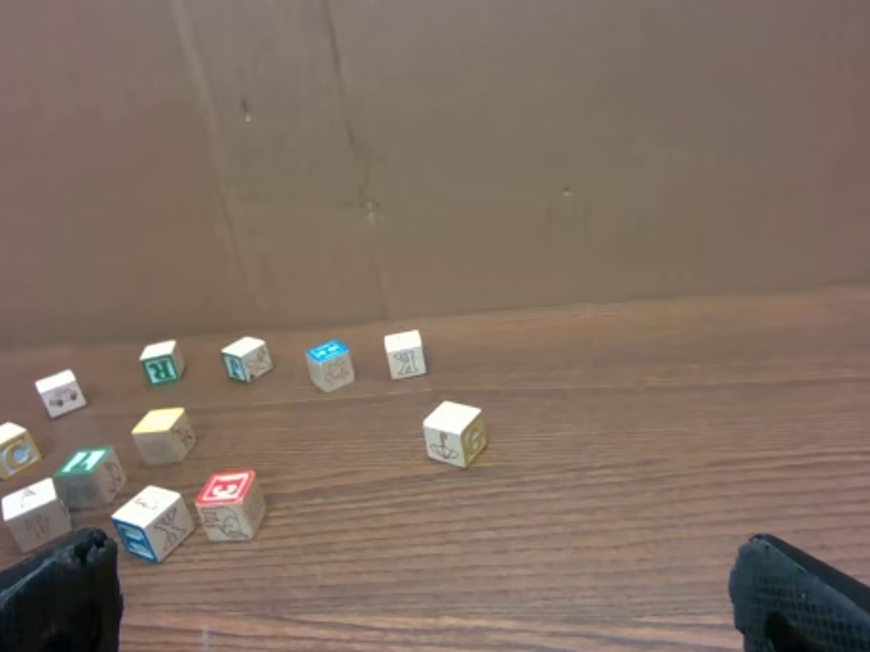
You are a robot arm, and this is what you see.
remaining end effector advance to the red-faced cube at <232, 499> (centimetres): 22.0
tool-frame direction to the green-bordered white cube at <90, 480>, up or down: down
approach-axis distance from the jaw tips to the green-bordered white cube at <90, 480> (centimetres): 26.7
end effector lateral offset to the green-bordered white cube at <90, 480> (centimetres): 24.1 to the left
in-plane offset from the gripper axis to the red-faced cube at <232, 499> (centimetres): 12.5 to the left, 16.8 down
